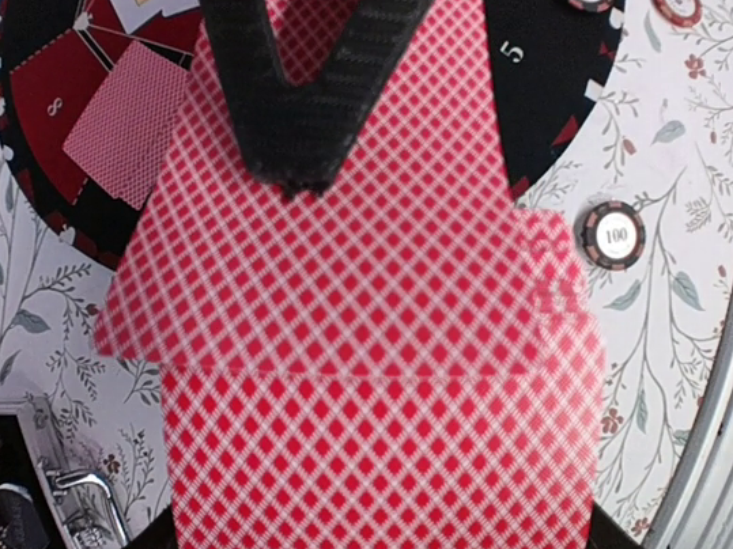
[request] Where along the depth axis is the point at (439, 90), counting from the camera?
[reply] 3.2 in
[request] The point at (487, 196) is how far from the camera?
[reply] 2.8 in
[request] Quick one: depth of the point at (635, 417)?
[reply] 9.7 in
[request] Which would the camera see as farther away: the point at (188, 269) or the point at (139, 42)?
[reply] the point at (139, 42)
